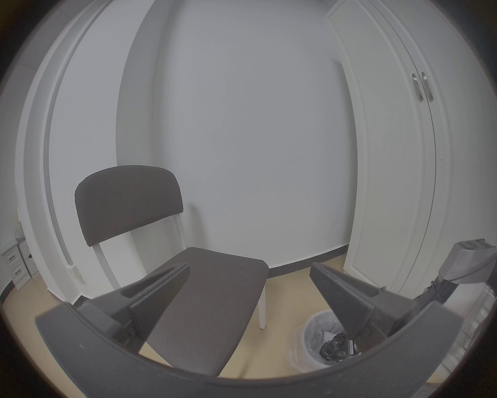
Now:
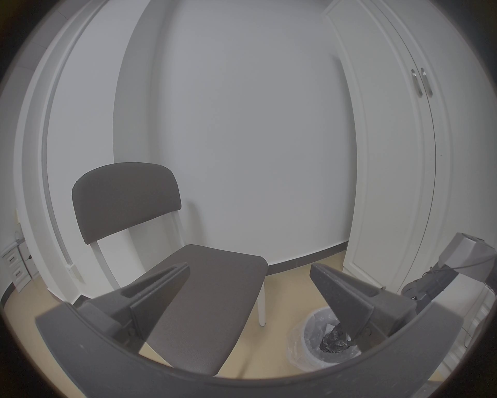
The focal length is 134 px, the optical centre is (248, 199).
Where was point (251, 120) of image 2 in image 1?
[252, 124]
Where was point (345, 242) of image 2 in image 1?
[346, 246]
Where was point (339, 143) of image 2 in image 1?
[340, 147]
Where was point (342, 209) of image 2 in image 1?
[342, 212]
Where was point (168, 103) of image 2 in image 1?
[170, 107]
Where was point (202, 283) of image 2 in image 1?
[203, 285]
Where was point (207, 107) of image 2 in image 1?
[209, 111]
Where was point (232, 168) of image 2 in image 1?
[233, 171]
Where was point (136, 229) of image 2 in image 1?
[138, 232]
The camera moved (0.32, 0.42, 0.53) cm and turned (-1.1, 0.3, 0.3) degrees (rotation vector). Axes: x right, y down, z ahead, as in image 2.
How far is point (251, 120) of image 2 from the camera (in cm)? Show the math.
In image 1: (252, 124)
Lens distortion: too large to triangulate
Depth ~ 63.4 cm
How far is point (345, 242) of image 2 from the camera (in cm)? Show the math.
In image 1: (346, 246)
Lens distortion: too large to triangulate
Depth ~ 96.1 cm
